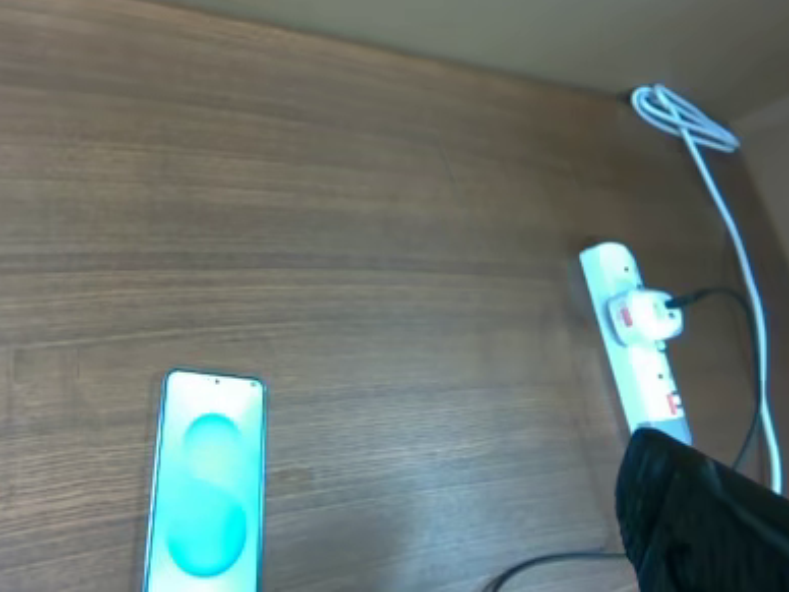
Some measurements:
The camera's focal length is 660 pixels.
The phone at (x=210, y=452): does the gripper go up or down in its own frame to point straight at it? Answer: down
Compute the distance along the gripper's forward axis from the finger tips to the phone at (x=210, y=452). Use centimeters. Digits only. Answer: 23.8
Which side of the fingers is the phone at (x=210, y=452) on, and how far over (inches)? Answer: left: 2.4
